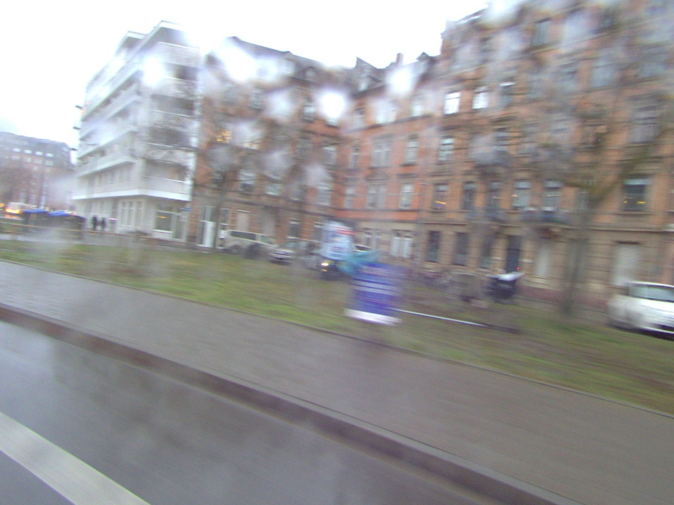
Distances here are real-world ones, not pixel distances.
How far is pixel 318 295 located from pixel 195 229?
2882cm

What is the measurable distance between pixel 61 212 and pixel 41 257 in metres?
16.3

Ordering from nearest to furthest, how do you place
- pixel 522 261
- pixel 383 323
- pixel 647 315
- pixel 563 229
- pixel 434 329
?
pixel 383 323 < pixel 434 329 < pixel 647 315 < pixel 563 229 < pixel 522 261

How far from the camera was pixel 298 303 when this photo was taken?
9941 millimetres

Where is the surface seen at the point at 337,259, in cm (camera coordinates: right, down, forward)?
(3, 25, 1631)

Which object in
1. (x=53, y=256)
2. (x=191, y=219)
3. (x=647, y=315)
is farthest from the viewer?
(x=191, y=219)

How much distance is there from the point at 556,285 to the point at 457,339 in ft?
65.0

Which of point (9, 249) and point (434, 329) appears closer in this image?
point (434, 329)

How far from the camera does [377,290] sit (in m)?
6.23

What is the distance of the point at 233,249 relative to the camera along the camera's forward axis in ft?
113

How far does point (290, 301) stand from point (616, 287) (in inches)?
795

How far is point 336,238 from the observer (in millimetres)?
16303

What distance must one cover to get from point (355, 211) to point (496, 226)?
585 inches

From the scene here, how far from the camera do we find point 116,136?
4449 cm

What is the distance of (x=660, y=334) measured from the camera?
1017 cm

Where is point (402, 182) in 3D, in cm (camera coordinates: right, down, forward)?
(547, -562, 3432)

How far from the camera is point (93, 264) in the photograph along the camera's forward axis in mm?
13454

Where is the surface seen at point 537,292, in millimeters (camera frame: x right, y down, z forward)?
(12364, 2358, 24938)

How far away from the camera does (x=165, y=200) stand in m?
38.5

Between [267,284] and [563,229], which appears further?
[563,229]

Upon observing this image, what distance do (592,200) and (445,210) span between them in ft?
70.5

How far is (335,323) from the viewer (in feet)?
25.0

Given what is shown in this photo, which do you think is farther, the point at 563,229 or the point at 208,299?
the point at 563,229
